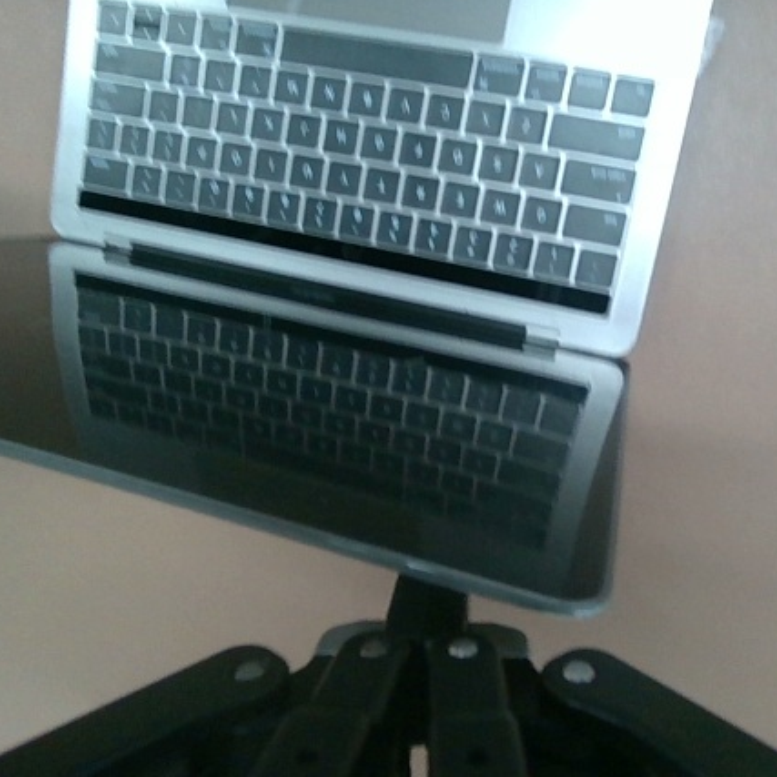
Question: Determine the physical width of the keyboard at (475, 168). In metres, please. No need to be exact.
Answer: 0.10 metres.

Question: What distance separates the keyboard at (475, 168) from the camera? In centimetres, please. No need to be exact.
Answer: 32 centimetres.

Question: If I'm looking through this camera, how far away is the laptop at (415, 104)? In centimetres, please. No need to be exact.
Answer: 32 centimetres.

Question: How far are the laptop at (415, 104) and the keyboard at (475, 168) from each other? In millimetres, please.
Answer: 40 millimetres.

